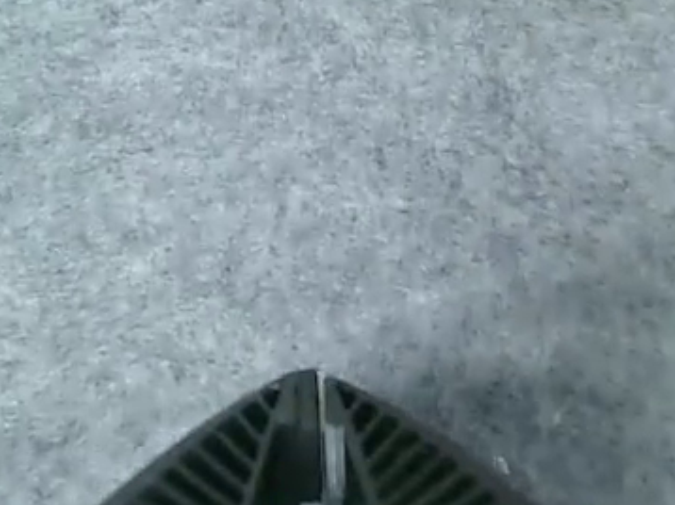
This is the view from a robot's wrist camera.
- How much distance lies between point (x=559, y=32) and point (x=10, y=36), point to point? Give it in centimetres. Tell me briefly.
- roughly 14.6 cm
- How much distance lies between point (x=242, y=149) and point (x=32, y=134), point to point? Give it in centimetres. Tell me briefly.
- roughly 5.2 cm
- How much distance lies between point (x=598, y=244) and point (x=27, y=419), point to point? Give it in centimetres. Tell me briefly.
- roughly 13.2 cm
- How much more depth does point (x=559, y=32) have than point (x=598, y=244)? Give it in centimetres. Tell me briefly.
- About 3.0 cm.
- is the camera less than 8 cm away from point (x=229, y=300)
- no
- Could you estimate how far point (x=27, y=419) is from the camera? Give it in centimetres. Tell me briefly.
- Around 18.1 cm.
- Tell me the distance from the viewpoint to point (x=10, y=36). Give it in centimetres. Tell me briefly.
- About 22.9 cm from the camera.
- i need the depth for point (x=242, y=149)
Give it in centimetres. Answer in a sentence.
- The depth is 21.1 cm.
